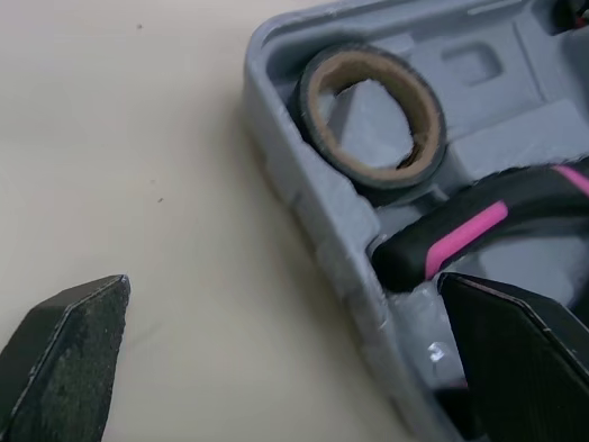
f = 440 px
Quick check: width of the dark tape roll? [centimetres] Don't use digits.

Four centimetres

